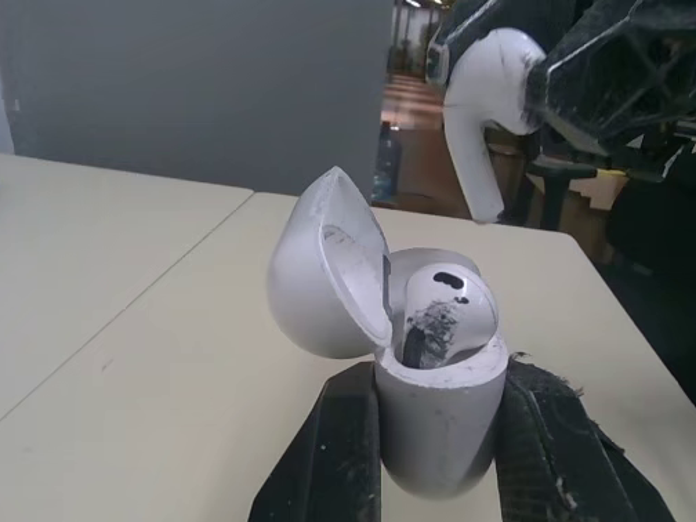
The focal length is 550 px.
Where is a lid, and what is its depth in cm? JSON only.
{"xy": [330, 268], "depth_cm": 7.5}
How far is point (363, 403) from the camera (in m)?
0.075
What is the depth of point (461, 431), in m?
0.079
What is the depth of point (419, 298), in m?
0.082
